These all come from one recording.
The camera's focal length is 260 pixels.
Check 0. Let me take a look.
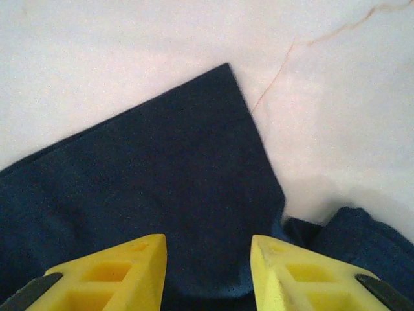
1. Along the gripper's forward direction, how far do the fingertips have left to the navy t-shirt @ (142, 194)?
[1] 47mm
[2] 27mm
2
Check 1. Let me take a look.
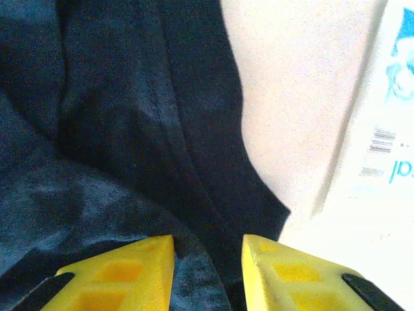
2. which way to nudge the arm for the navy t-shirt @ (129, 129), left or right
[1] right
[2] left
2
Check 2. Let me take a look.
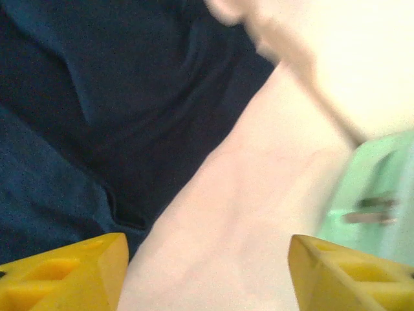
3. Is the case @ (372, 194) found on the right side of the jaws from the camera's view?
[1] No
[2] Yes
2
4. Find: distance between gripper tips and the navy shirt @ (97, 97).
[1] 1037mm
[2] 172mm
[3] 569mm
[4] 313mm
2
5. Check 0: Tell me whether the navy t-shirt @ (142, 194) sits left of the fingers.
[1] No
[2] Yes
2
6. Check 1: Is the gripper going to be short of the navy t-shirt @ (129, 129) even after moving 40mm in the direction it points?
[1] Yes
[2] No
2
